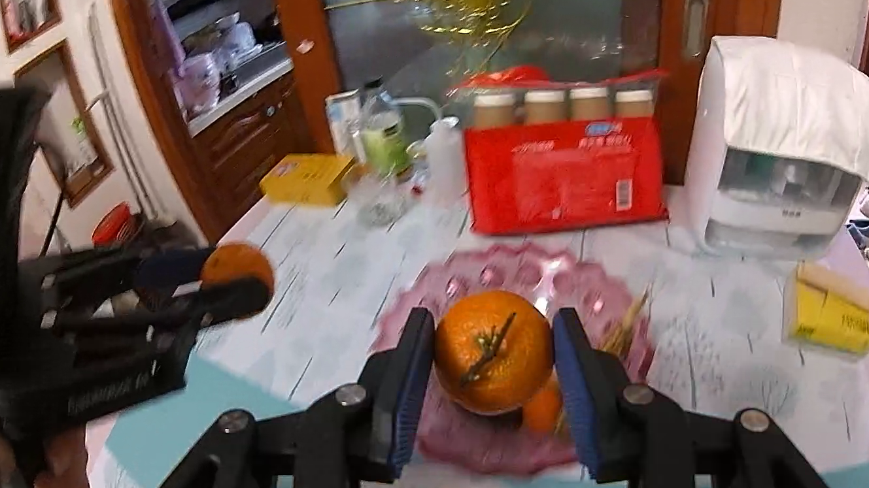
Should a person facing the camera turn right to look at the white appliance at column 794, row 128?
No.

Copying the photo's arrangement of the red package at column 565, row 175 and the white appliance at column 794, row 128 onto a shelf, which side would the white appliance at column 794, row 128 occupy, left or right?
Right.

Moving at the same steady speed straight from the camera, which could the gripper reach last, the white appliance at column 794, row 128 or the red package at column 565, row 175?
The red package.

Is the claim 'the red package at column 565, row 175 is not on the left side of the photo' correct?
Yes.

